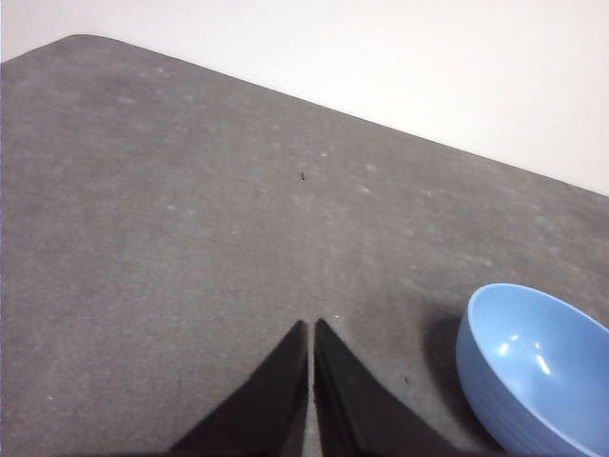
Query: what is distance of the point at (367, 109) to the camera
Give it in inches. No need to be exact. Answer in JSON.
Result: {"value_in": 28}
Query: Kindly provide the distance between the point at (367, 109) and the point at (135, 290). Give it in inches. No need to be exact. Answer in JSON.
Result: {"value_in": 21}
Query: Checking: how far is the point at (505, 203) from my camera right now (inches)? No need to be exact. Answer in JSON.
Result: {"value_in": 24}
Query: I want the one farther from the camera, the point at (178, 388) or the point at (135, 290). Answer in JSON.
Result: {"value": "point at (135, 290)"}
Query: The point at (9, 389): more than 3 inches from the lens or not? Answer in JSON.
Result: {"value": true}
